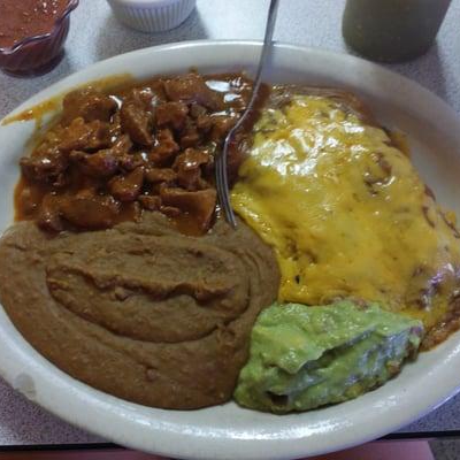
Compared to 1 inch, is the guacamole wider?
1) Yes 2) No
1)
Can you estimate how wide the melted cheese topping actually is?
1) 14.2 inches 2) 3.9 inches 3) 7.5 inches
2)
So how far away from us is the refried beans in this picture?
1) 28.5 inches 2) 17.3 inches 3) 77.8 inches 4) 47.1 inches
2)
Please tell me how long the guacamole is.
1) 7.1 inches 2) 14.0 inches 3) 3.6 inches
3)
